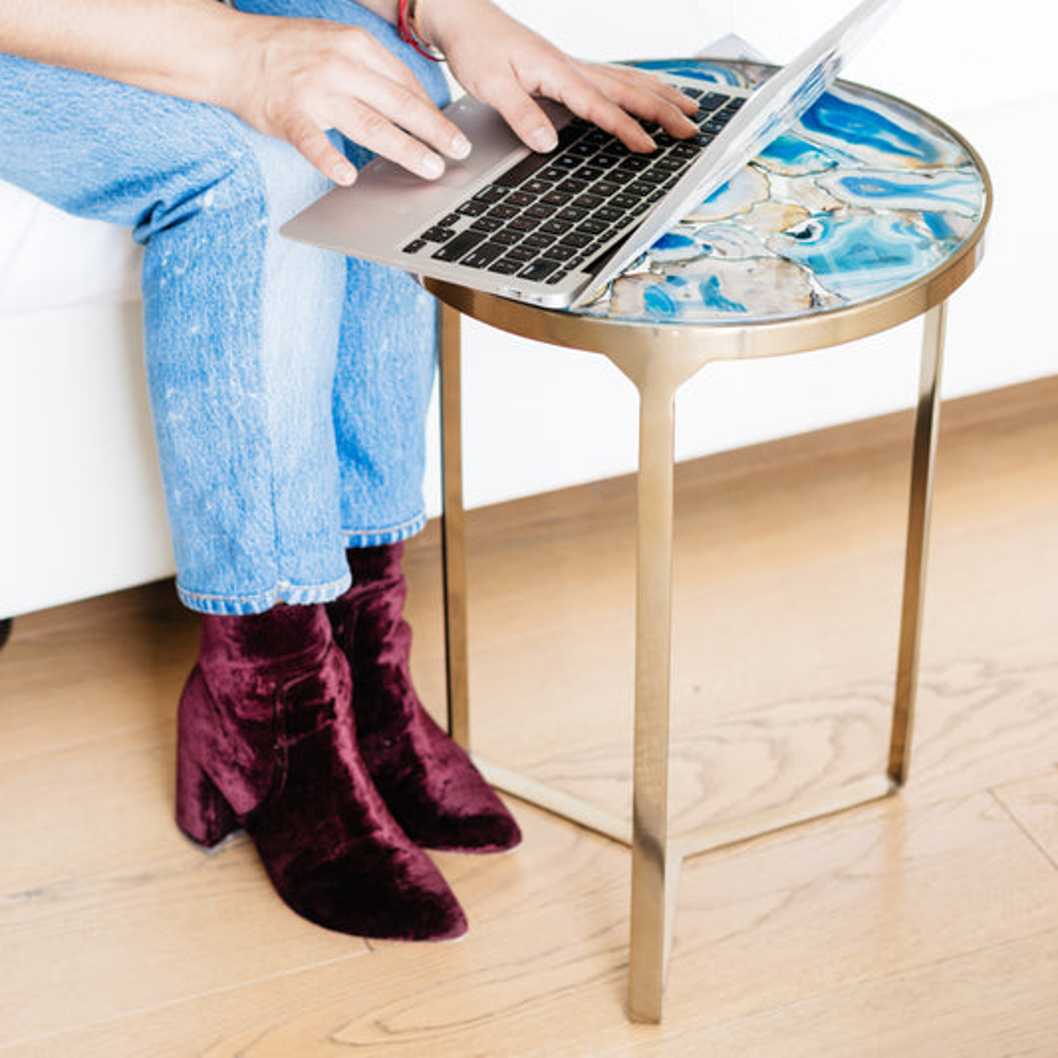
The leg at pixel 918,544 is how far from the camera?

Depth: 1.876 meters.

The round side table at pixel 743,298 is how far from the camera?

Depth: 1.529 meters.

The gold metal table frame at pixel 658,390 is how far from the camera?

Depth: 1.530 meters.

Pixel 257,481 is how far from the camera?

Depth: 1.700 meters.

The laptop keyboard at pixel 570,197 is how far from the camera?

Depth: 1.624 meters.

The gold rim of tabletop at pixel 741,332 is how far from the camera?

Depth: 1.501 meters.

